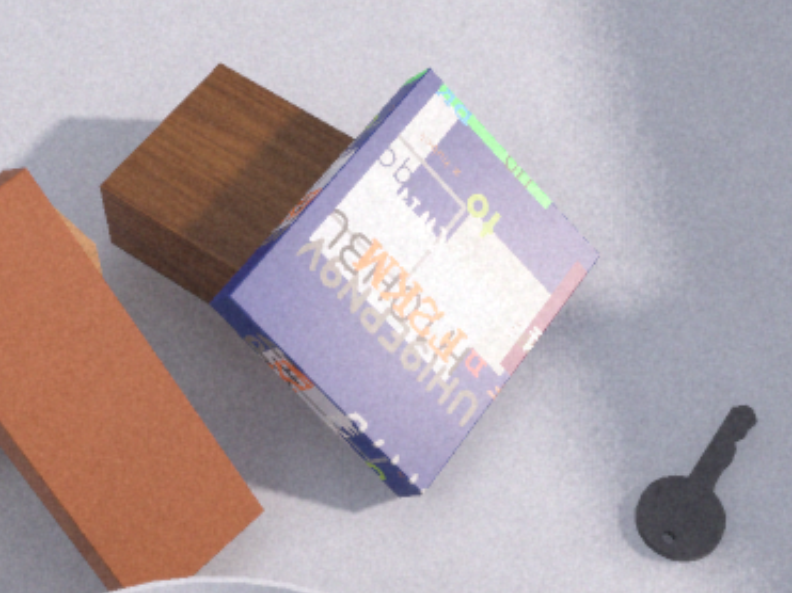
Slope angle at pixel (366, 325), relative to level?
About 34°.
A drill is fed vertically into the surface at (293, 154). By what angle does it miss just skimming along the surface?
About 90°.
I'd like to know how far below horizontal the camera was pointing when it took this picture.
About 58°.
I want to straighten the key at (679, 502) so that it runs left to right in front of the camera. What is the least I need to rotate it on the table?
About 47°.
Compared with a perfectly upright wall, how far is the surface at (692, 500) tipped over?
About 90°.
